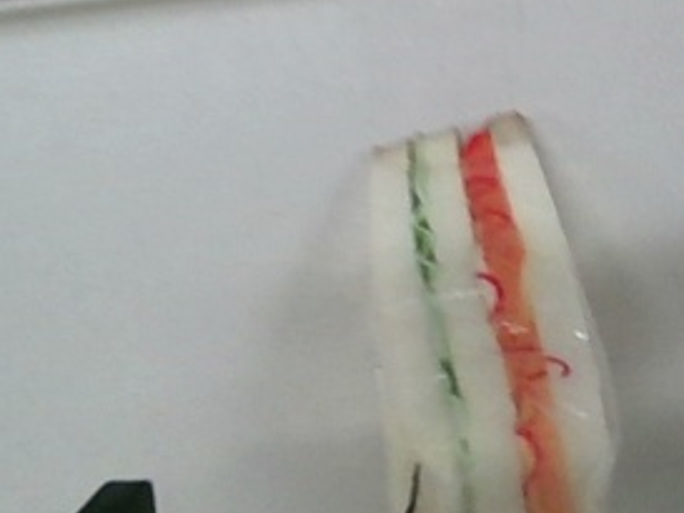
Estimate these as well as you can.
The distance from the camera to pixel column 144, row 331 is 31 centimeters.
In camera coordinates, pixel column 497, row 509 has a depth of 23 centimeters.
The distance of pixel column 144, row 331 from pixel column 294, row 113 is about 8 centimeters.
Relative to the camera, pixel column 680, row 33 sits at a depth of 28 centimeters.
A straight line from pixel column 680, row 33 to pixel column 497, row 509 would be 15 centimeters long.
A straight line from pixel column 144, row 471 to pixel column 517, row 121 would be 15 centimeters long.
